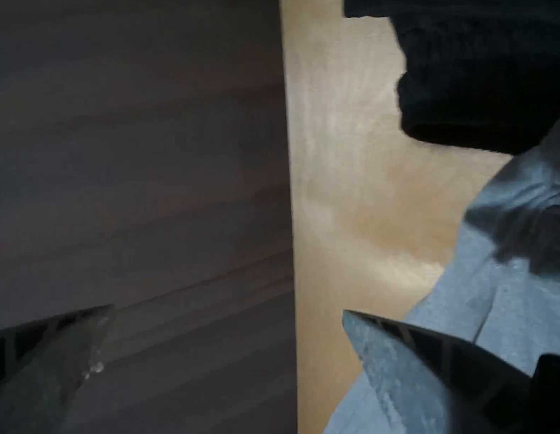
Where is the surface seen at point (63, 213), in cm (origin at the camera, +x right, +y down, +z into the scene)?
(-46.1, -0.6, 68.0)

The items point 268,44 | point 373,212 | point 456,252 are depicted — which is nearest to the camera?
point 456,252

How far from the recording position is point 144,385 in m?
0.914

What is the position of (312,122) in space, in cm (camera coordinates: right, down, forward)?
(2.7, -7.7, 28.7)

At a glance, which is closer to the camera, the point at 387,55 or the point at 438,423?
the point at 438,423

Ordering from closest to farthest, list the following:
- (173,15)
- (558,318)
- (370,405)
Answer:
(558,318)
(370,405)
(173,15)

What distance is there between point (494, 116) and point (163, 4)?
29.07 inches

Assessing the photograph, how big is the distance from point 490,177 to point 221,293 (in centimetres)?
86.7

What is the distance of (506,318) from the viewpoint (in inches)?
7.04

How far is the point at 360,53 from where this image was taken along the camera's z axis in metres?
0.227

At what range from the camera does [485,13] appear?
0.427ft

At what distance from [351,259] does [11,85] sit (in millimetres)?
681

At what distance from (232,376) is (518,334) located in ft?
3.446

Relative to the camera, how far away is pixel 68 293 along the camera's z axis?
73.2 cm

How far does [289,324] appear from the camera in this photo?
1156mm

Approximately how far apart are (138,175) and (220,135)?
0.221 metres

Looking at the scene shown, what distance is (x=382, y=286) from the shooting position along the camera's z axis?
0.901 feet

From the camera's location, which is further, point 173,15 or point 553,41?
point 173,15

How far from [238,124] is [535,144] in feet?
2.518

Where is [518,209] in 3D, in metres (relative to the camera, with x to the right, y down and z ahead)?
(0.096, -0.003, 0.139)

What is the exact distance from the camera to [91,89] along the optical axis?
0.640m

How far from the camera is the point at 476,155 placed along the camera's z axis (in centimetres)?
18.6

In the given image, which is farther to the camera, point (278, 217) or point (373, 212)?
point (278, 217)
